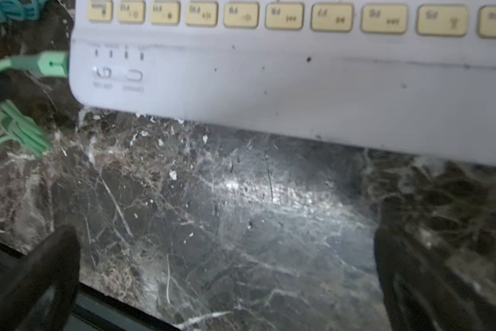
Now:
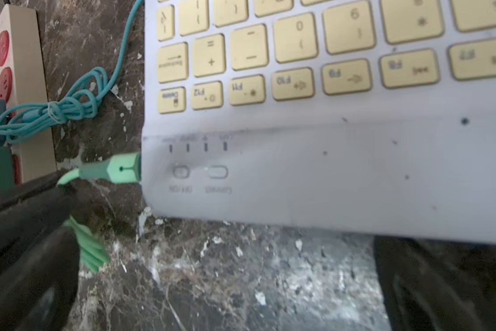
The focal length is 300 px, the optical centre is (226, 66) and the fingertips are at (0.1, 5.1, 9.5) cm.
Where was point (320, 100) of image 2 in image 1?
[219, 29]
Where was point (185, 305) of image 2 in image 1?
[115, 180]
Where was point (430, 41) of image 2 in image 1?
out of view
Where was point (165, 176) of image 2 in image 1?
[90, 74]
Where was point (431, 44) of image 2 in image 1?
[303, 0]
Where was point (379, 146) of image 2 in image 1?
[252, 69]
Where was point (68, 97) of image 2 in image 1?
out of view
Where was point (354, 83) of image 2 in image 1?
[245, 20]
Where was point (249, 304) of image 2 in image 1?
[164, 179]
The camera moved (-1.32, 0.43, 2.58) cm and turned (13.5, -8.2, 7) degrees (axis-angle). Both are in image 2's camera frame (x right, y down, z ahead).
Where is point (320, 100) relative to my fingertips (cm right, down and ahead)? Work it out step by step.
Match in image 1: (219, 29)
Lens distortion: small
Corrected for the turn = (219, 29) rotated by (-13.5, 8.2, -7) degrees = (262, 98)
Disparity in x = 262 - 320 = -58 px
Pixels from centre = 262 - 226 = 36 px
Depth = (focal length * move right - pixels from centre * move ahead) / disparity = (300 * (-1.32) - 36 * 2.58) / (-58) = (-396 - 92.88) / (-58) = -488.88 / (-58) = 8.4 cm
Right of the camera = (x - centre x) * depth / focal length = (320 - 226) * 8.4 / 300 = 2.6 cm
Down from the camera = (y - centre y) * depth / focal length = (100 - 66) * 8.4 / 300 = 1.0 cm
From the fingertips = (right, down, depth) - fingertips = (2.6, 1.0, 8.4) - (0.1, 5.1, 9.5) = (2.5, -4.1, -1.1) cm
Would the fingertips close on that exact spot? no
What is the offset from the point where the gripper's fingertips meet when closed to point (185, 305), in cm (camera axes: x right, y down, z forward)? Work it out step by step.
Match in image 1: (115, 180)
Lens distortion: small, but non-square pixels can throw off triangulation
Depth by eye ~ 16.7 cm
Right of the camera ~ -2.3 cm
Down from the camera ~ 12.4 cm
From the fingertips = (right, down, depth) - fingertips = (-2.3, 12.4, 16.7) - (0.1, 5.1, 9.5) = (-2.4, 7.3, 7.2) cm
Would the fingertips close on that exact spot? no
